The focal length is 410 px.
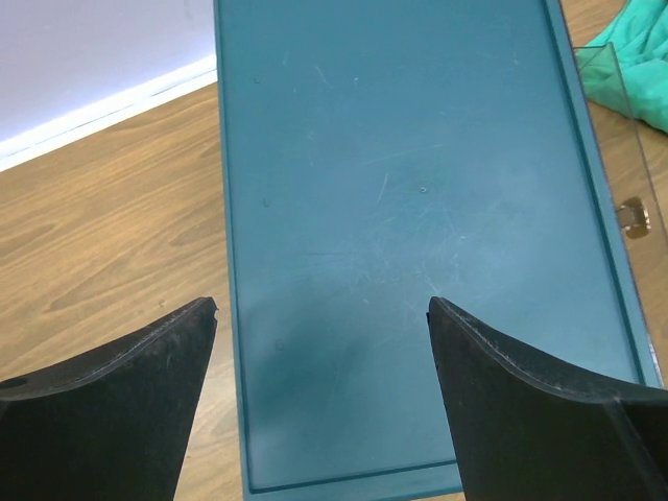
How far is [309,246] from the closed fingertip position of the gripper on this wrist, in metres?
0.085

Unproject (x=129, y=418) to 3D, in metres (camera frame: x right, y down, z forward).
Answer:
(-0.045, 0.036, 0.089)

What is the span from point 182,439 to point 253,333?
10.1 cm

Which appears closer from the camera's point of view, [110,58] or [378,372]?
[378,372]

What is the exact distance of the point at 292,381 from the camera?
214mm

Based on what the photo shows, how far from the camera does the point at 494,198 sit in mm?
245

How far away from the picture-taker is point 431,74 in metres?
0.261

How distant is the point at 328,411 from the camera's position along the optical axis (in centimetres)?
21.2

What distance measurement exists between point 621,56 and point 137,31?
0.510 meters

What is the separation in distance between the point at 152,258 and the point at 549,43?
1.196ft

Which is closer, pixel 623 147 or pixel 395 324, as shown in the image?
pixel 395 324

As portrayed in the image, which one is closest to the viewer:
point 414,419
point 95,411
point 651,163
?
point 95,411

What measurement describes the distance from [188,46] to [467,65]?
288 millimetres

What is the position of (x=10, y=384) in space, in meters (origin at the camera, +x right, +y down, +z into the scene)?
(-0.059, 0.023, 0.073)

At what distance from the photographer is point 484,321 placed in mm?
229

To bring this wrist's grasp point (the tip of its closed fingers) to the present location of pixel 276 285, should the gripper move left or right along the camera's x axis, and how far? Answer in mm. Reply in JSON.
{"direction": "left", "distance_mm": 27}

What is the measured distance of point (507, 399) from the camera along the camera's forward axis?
0.084 m

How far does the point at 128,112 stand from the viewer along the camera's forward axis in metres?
0.411

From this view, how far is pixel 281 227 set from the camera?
0.761 ft

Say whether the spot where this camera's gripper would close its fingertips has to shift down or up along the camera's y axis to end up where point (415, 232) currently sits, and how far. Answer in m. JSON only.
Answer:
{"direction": "up", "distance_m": 0.032}

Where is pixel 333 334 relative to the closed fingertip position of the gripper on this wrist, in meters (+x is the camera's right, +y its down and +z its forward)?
(0.005, 0.024, 0.072)

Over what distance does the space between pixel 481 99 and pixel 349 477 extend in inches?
9.26

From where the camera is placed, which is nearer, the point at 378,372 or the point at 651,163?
the point at 378,372

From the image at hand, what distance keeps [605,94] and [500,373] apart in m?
0.475

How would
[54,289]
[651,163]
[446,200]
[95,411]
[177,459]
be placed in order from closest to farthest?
1. [95,411]
2. [177,459]
3. [446,200]
4. [54,289]
5. [651,163]

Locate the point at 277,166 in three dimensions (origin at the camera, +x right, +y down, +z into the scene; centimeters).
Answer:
(-3.5, -5.2, 24.0)

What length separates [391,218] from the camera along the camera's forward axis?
238 millimetres
